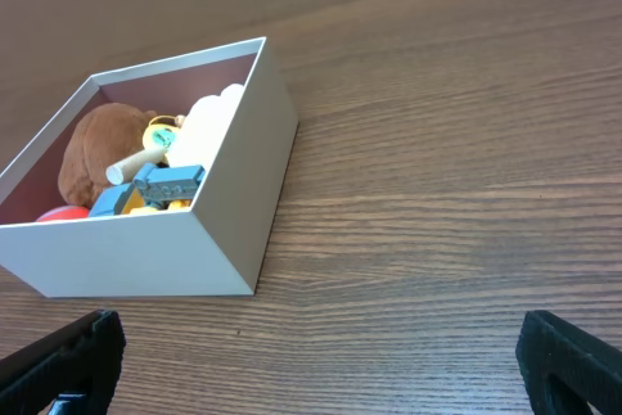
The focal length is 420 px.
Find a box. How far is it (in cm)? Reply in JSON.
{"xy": [188, 252], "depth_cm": 25.4}
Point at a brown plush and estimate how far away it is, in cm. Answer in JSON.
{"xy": [106, 140], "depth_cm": 33.7}
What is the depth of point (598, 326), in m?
0.211
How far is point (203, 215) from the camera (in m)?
0.232
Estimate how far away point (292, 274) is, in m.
0.288
